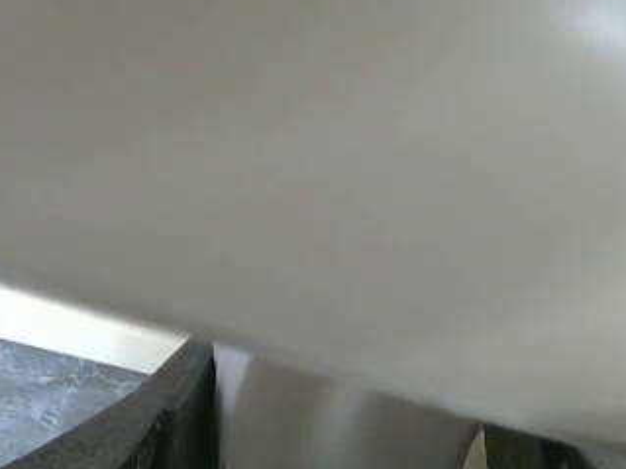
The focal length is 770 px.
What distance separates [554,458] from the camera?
96 millimetres

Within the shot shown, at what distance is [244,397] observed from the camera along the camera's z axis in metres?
0.102

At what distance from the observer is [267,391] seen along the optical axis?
0.101 meters

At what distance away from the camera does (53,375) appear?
23.0cm

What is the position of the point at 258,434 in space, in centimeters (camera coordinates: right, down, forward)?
(-0.7, 2.7, 10.4)

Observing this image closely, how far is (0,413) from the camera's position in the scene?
22.3 centimetres

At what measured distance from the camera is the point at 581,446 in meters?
0.087

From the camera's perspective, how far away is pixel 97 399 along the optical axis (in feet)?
0.769

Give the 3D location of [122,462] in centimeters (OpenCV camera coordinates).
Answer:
(-2.1, 2.5, 8.6)

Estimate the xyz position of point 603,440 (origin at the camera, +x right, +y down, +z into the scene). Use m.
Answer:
(0.033, 0.024, 0.085)

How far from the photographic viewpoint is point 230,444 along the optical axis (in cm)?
10.5

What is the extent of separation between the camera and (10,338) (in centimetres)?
22.5
